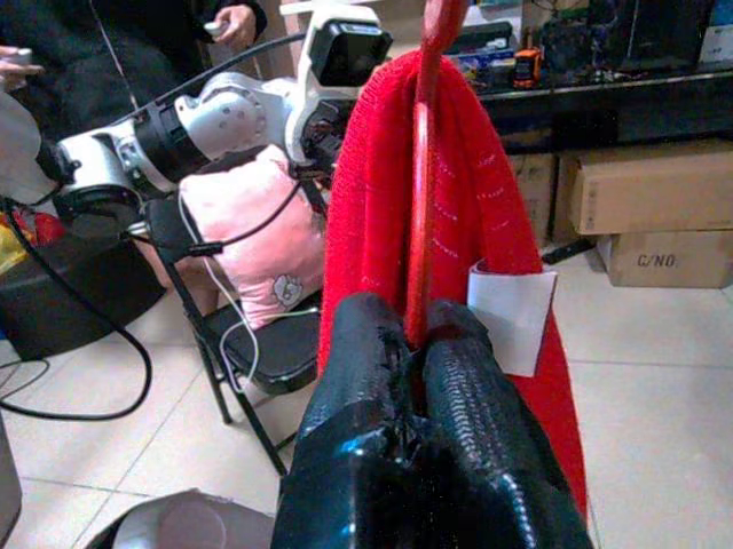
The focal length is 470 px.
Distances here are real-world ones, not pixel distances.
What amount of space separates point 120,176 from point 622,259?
137.2 cm

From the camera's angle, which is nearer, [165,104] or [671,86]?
[165,104]

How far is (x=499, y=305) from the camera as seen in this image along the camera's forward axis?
0.127m

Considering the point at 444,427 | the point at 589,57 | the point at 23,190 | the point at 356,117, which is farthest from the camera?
the point at 589,57

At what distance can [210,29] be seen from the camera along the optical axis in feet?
3.196

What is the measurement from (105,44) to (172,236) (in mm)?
429

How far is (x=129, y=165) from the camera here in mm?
374

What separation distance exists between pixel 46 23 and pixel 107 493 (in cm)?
104.6

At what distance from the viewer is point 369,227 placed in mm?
122

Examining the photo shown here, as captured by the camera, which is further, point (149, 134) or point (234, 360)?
point (234, 360)

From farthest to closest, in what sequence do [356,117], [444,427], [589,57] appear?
[589,57]
[356,117]
[444,427]

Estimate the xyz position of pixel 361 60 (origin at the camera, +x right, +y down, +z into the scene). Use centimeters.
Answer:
(-0.4, -14.6, 31.8)

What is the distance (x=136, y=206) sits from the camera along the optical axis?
381 millimetres

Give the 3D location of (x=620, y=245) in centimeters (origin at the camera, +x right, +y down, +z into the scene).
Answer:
(74.0, -7.1, 133.9)

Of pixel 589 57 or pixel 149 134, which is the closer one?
pixel 149 134

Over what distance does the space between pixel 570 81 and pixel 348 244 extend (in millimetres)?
1304

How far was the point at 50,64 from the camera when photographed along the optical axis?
96.4cm

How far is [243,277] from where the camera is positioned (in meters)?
0.951

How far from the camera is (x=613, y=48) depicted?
1172 mm

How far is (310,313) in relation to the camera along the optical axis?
996mm

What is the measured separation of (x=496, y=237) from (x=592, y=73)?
4.403 ft

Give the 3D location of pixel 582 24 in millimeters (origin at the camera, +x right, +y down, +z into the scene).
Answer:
(576, -658, 1224)

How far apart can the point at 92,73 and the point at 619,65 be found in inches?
49.27
